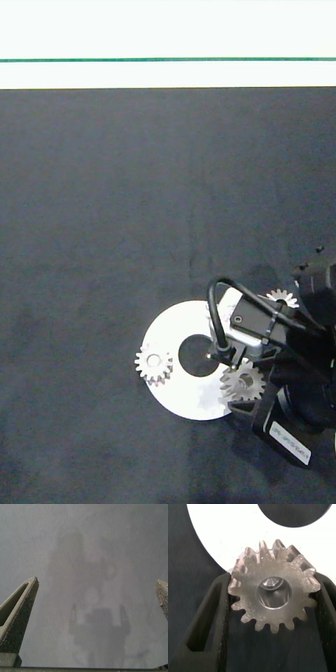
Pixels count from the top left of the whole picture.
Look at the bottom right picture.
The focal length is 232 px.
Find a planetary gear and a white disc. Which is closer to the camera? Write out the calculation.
Planetary gear: pixel (253, 608), depth ≈ 10.6 cm
White disc: pixel (224, 541), depth ≈ 14.9 cm
Comparison: 10.6 < 14.9
Answer: planetary gear
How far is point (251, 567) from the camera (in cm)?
10.0
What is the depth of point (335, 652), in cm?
8.6
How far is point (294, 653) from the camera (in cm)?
17.1
